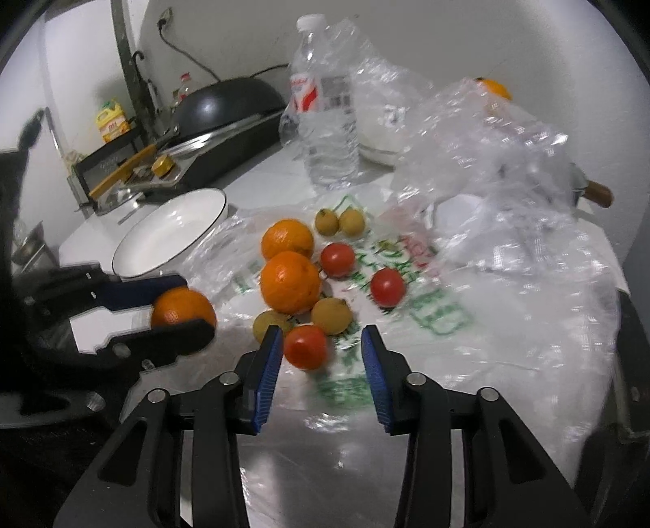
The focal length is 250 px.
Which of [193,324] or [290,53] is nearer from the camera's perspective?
[193,324]

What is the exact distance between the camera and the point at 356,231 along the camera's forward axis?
8.56 inches

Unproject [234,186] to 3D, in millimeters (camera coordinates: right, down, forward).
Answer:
(-148, -134, 392)

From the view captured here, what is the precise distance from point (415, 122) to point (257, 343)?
0.227 meters

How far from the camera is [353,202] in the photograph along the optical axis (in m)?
0.236

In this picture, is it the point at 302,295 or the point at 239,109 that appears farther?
the point at 239,109

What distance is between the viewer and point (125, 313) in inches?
8.41

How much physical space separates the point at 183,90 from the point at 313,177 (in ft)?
2.198

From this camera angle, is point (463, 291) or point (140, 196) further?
point (140, 196)

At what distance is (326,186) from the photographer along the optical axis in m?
0.299

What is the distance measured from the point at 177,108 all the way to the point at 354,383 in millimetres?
639

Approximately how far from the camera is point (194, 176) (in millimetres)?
352

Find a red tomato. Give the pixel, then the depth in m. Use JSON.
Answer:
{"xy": [305, 346], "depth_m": 0.139}

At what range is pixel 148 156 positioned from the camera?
405 mm

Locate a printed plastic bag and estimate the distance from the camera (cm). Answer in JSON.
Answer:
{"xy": [426, 320], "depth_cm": 16.1}

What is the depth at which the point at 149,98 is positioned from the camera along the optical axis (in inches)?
28.97

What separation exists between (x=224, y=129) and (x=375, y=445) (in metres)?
0.504

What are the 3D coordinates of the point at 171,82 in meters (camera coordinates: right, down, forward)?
(-0.614, -0.753, 0.678)

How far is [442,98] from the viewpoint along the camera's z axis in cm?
16.0
